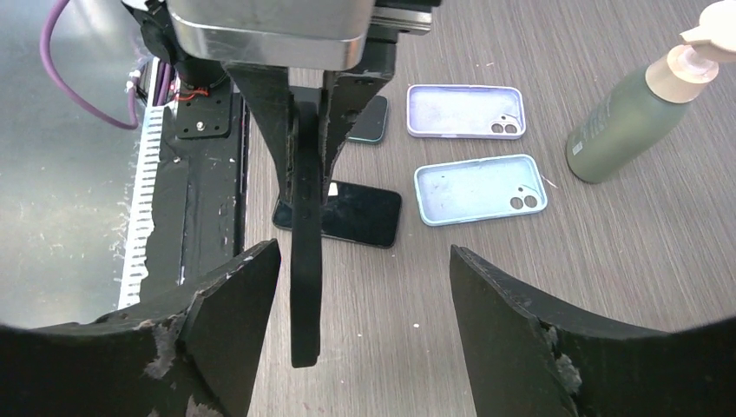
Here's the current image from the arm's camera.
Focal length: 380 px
<question>how far away is the black phone at (x=361, y=210) from the camera in this shot</question>
<answer>0.446 metres</answer>
<question>Can you estimate how wide the light blue case at (x=476, y=190) actually is?</question>
<answer>0.077 metres</answer>
<question>Find the real distance, not the image one, between the black phone at (x=361, y=210) and the light blue case at (x=476, y=190).</question>
<answer>0.143 metres</answer>
<question>Figure out the length of the light blue case at (x=476, y=190).</question>
<answer>0.155 metres</answer>
<question>What distance is the light blue case at (x=476, y=190) from the camera at?</question>
<answer>0.457 metres</answer>
